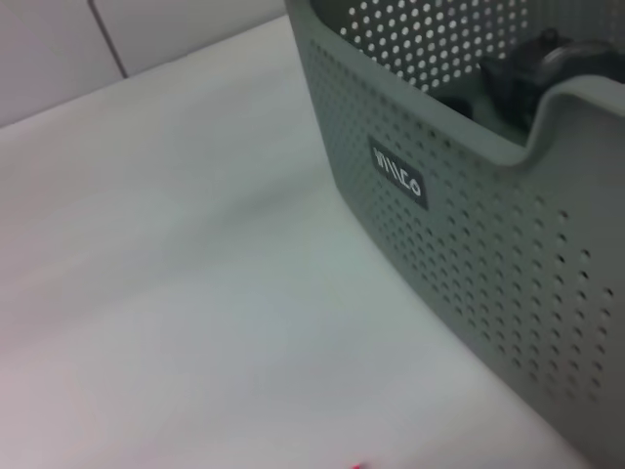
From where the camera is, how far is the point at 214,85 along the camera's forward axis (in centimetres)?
67.3

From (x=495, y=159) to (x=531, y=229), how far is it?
0.032m

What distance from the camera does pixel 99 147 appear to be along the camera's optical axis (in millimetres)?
626

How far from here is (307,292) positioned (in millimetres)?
395

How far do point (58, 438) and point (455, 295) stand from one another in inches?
9.82

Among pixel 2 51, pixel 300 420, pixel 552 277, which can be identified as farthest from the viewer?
pixel 2 51

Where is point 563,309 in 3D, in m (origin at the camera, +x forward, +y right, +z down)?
(0.218, 0.089, 0.026)

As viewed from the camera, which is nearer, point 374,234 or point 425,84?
point 374,234

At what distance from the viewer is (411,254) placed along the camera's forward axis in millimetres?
329

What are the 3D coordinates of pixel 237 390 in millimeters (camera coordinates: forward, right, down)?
(350, -48, 90)

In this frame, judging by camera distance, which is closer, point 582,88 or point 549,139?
point 582,88

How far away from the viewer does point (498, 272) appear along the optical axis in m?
0.249

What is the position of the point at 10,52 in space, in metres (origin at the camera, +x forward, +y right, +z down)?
(0.689, -0.356, -0.214)

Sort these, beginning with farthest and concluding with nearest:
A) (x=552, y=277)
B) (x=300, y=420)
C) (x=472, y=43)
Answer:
(x=472, y=43), (x=300, y=420), (x=552, y=277)

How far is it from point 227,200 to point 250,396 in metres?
0.199

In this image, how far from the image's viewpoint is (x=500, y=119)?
475mm

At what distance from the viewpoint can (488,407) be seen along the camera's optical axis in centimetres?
30.4

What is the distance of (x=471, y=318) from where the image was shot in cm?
29.3

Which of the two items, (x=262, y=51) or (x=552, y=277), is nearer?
(x=552, y=277)

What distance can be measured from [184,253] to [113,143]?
0.228 metres

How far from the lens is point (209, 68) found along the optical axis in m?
0.709

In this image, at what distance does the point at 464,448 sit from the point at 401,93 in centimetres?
17.3

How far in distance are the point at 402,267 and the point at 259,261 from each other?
0.119 m
